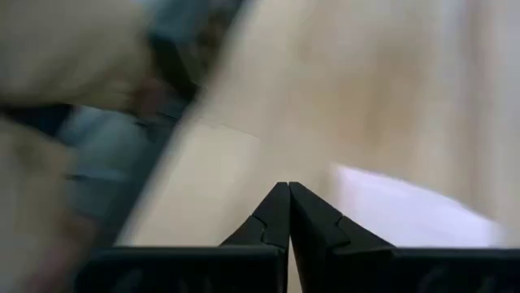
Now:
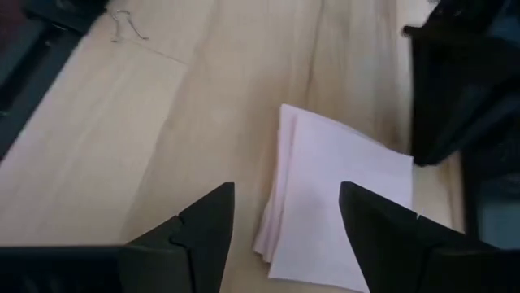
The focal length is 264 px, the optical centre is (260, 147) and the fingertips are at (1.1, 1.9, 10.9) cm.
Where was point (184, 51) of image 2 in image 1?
[257, 129]
